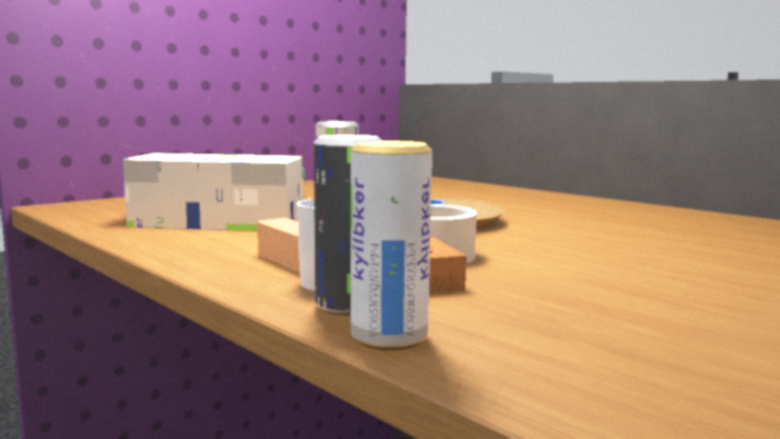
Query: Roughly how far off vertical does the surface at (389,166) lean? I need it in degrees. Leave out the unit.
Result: 0
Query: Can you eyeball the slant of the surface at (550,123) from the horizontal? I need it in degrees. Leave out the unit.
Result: 90
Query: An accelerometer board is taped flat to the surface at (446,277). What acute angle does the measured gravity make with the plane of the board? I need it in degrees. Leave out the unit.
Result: 0
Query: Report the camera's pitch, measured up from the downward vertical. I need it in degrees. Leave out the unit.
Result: 80
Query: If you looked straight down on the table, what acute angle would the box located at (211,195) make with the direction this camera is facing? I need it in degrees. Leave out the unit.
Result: 84
